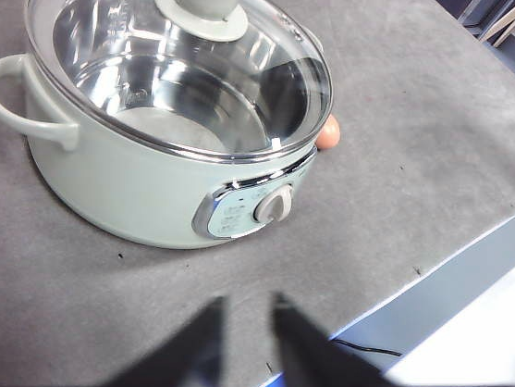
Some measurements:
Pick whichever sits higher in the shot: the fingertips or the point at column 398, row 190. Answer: the point at column 398, row 190
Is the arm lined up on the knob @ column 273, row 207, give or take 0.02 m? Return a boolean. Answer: false
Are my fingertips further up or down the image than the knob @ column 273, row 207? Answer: down
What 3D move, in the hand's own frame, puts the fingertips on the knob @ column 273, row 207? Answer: right 0.019 m, down 0.035 m and forward 0.203 m
